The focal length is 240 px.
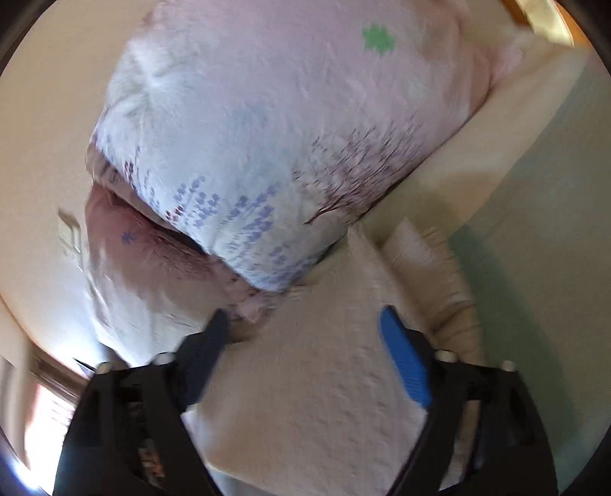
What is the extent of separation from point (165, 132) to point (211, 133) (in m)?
0.06

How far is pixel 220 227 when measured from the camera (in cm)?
22.5

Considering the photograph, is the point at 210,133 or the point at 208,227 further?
the point at 208,227

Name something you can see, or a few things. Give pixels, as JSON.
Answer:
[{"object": "sweater", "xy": [305, 381]}, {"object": "wall", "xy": [38, 133]}]

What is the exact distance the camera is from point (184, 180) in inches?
7.60

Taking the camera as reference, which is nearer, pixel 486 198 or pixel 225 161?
pixel 486 198

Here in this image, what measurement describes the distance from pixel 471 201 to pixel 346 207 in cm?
10.5

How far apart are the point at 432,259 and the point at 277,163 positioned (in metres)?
0.13

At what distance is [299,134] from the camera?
0.15 m

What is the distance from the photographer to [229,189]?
7.50 inches

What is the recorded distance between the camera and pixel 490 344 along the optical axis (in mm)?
85

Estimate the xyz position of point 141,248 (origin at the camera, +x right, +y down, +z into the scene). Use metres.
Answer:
(-0.229, -0.005, 0.276)

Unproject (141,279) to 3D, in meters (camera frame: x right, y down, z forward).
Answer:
(-0.232, 0.040, 0.276)

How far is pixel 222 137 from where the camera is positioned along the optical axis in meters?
0.16

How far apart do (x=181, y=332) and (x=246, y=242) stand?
19.9cm

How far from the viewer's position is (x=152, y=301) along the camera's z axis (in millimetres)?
286

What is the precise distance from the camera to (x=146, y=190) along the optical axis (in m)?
0.22

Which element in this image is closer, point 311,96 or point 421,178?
point 311,96
